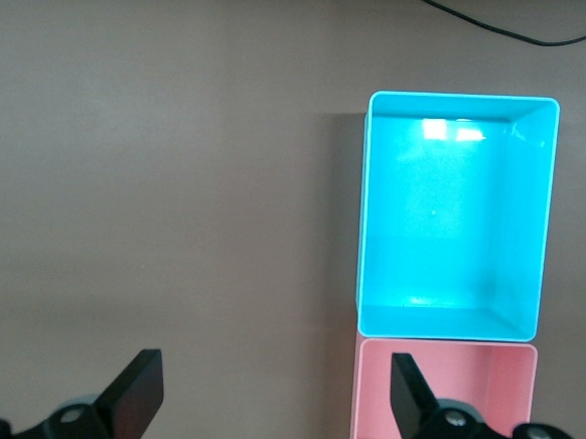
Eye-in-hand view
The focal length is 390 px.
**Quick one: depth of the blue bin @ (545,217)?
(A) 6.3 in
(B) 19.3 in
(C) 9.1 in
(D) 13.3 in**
B

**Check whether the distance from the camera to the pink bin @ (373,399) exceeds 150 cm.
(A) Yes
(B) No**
B

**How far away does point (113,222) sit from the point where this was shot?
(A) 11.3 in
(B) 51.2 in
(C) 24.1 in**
C

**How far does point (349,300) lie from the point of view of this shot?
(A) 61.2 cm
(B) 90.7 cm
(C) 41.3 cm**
A

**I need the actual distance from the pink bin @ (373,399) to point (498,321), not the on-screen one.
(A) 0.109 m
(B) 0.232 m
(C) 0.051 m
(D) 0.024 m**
B

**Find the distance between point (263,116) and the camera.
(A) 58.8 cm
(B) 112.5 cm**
A

